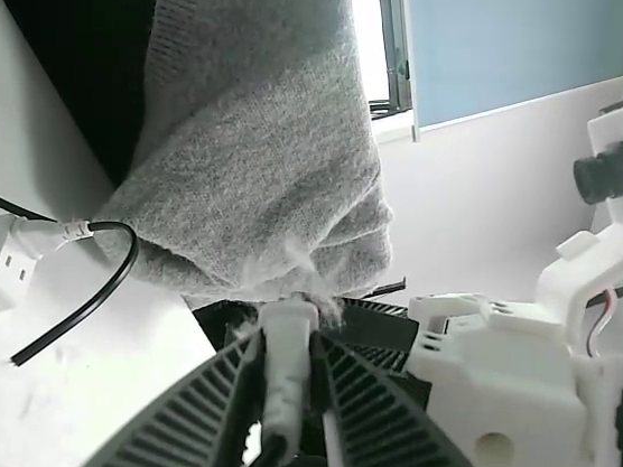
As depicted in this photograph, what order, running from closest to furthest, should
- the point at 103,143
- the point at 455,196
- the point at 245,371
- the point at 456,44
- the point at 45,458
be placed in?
the point at 245,371, the point at 45,458, the point at 103,143, the point at 456,44, the point at 455,196

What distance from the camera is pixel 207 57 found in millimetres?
382

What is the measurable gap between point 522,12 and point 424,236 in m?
1.264

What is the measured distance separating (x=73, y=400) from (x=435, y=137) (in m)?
2.418

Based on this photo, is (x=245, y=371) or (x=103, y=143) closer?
(x=245, y=371)

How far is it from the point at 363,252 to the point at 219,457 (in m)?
0.409

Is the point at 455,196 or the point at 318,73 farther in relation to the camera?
the point at 455,196

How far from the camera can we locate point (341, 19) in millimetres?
356

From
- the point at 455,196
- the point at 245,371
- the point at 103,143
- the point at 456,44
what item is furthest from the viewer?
the point at 455,196

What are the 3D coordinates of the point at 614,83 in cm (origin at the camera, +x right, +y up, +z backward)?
(146.5, 72.5, -247.7)

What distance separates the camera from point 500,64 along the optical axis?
2.295 meters

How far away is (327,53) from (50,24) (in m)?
0.226

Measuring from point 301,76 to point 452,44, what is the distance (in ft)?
6.765

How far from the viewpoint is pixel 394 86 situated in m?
2.289

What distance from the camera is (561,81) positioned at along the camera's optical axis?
239.5 cm

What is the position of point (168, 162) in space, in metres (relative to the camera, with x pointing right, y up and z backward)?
(-0.102, 0.051, -0.364)

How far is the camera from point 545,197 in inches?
114.76

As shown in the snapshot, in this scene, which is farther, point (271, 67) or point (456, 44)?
point (456, 44)

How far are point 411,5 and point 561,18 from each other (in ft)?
2.175

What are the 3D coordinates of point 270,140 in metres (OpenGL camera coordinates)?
(-0.031, 0.070, -0.380)

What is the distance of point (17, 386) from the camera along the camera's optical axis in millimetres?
270

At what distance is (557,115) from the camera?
2.560 m

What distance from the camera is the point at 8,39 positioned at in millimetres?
369
